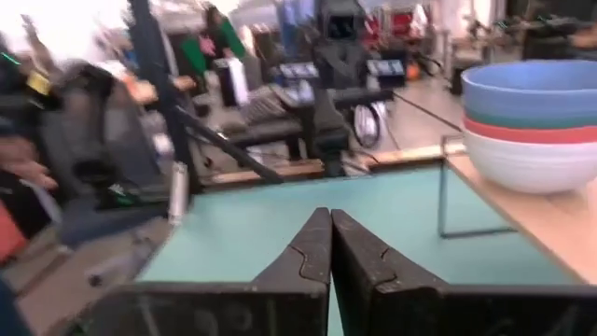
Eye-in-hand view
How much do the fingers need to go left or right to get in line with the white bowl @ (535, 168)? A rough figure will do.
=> 22cm to the right
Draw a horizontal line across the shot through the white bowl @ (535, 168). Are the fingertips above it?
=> no
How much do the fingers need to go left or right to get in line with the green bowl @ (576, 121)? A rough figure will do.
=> 23cm to the right
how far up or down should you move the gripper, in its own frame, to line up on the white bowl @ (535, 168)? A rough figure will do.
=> 5cm down
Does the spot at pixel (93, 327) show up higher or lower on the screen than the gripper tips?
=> lower
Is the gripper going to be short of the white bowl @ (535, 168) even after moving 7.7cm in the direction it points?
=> yes
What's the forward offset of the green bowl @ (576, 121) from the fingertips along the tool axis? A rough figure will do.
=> approx. 17cm
